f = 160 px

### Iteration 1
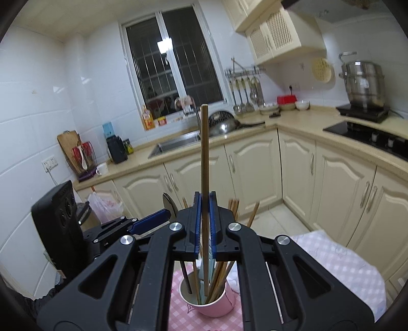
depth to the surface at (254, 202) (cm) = 126.7
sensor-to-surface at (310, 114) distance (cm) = 107.6
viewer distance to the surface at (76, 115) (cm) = 111.8
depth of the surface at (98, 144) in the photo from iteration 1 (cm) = 126.7
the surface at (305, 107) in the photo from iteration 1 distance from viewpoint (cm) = 124.4

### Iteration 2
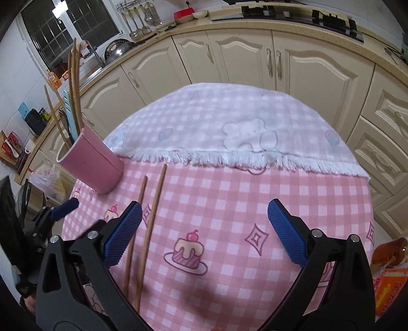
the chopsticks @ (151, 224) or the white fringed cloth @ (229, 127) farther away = white fringed cloth
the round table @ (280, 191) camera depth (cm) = 16.3

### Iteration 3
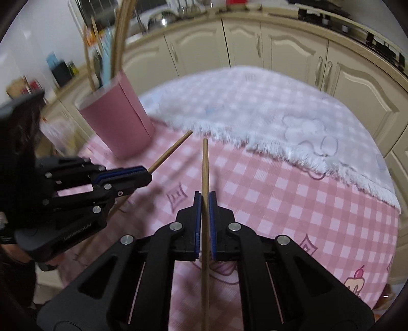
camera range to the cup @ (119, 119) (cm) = 17.1
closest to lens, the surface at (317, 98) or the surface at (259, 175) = surface at (259, 175)

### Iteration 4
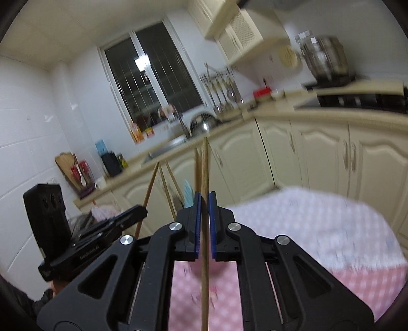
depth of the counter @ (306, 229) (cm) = 24.6
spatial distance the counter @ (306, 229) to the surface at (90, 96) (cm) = 199.9
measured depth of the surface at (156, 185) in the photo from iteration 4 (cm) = 113.6
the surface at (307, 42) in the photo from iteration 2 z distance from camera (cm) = 34.5
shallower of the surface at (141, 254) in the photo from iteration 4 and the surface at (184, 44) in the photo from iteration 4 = surface at (141, 254) in the photo from iteration 4
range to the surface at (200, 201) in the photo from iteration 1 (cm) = 10.7
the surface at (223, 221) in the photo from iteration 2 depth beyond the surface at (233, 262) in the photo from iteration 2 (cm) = 3.0
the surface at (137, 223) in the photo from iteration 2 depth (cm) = 9.9
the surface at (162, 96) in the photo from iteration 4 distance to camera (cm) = 162.7
